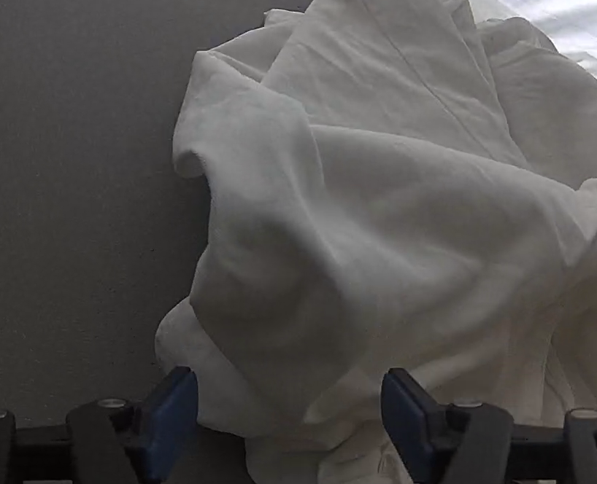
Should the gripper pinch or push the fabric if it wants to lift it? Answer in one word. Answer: Pinch
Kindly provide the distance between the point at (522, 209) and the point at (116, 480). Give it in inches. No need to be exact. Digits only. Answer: 7
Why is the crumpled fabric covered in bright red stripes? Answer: It isn't striped; it's plain whitish.
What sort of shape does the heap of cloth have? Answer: Irregular, with rumpled folds
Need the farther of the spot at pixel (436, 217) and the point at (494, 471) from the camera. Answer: spot at pixel (436, 217)
